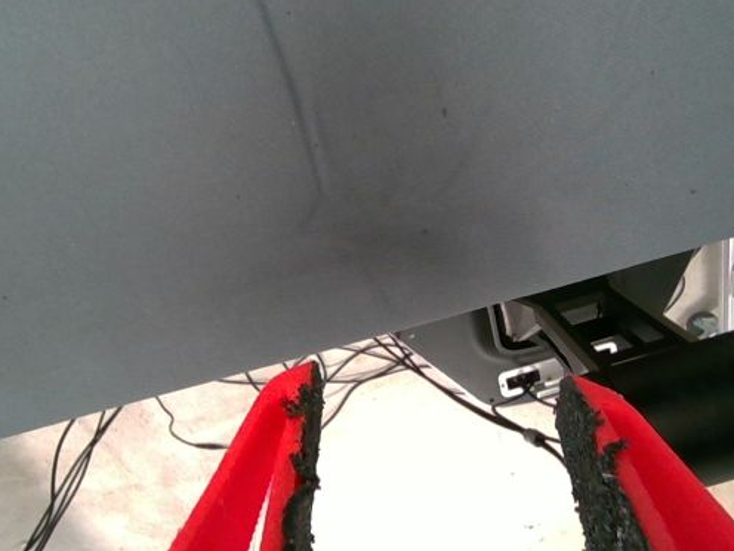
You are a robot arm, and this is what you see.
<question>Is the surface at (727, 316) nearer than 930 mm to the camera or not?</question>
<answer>No.</answer>
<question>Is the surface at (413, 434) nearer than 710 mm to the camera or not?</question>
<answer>No.</answer>
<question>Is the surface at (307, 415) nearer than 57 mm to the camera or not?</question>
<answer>No.</answer>
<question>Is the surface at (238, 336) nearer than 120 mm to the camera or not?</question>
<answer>No.</answer>
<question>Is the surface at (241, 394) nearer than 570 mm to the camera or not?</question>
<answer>No.</answer>
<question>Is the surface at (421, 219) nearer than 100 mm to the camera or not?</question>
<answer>No.</answer>
